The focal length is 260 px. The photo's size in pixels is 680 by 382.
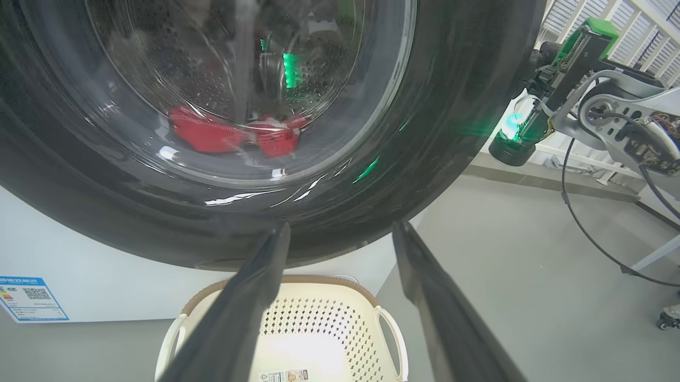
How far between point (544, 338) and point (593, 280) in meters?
0.506

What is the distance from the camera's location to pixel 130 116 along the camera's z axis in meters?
0.265

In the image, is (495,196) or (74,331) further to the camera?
(495,196)

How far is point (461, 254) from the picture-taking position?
850 mm

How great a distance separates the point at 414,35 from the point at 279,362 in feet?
1.681

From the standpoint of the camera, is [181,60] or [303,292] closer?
[181,60]

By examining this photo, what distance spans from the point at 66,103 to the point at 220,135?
0.140 m

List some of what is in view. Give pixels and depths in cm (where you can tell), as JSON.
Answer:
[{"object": "clothes", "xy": [204, 129], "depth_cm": 31.2}, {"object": "washing machine door", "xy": [451, 132]}]

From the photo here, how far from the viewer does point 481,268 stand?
81.7 cm

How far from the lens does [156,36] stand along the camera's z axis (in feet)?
0.849

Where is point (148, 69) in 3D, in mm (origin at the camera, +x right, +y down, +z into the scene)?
(-212, -149, 275)

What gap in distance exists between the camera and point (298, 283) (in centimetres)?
42.7

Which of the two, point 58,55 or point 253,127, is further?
point 253,127

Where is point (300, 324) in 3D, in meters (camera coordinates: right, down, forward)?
(-0.073, 0.225, 0.479)

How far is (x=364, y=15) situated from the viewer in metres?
0.259

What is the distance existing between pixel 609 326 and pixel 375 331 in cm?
87.3

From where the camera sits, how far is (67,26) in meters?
0.202

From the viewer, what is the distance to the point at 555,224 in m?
1.239
